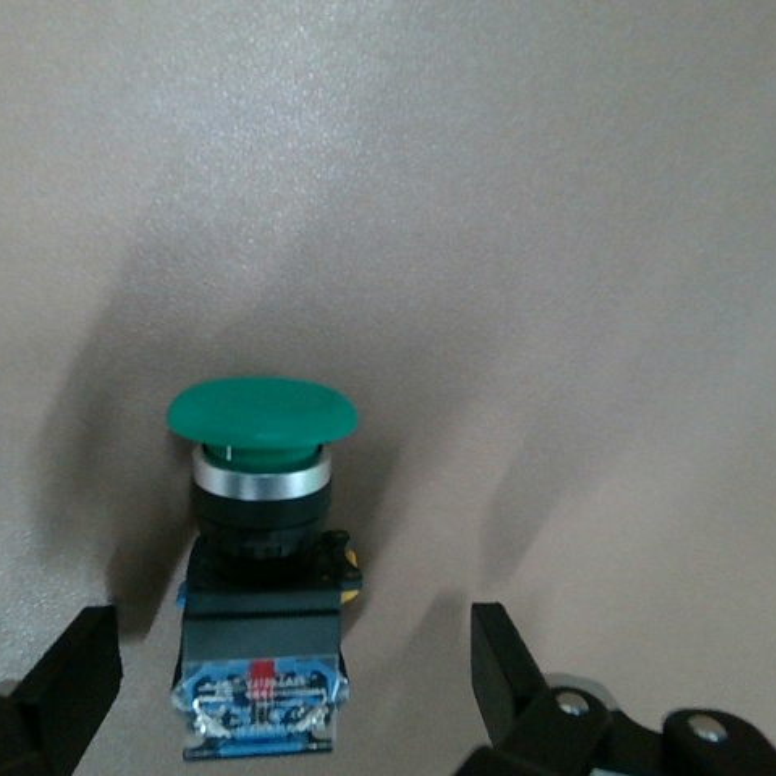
What's the physical length of the green-capped button?
[1] 7.0 cm [2] 3.7 cm
=> [2]
